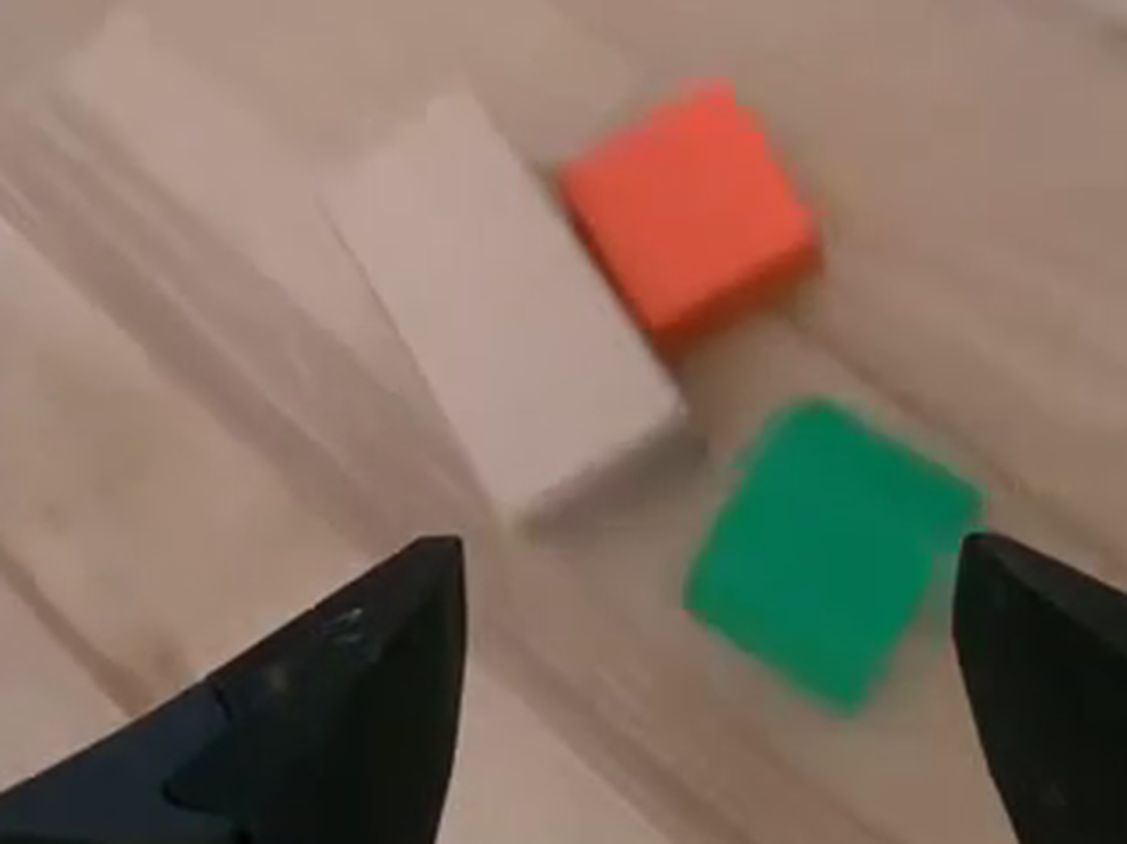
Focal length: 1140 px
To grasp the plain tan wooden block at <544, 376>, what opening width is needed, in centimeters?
2.7cm.
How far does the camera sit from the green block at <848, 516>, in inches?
5.7in.
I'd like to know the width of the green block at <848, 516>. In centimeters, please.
2.7cm.
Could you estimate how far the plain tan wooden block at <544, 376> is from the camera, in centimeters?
14.9cm.
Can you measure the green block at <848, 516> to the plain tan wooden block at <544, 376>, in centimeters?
4.3cm.
